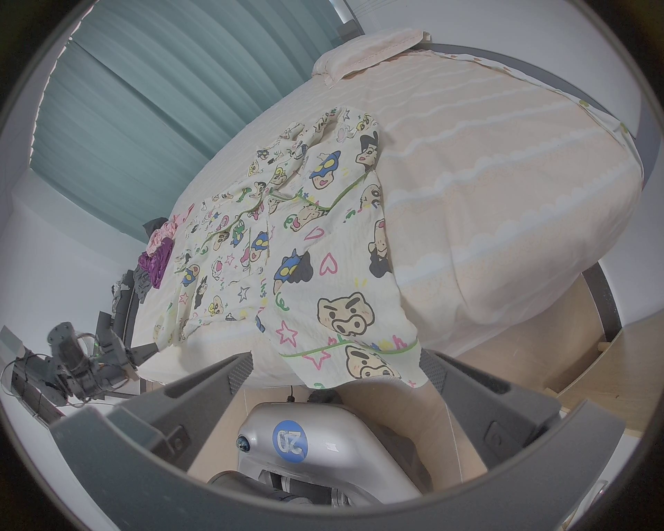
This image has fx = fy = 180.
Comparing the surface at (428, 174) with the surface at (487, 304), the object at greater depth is the surface at (428, 174).
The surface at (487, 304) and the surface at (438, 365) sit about 9.4 cm from each other.
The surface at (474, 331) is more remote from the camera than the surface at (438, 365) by 7.3 cm.
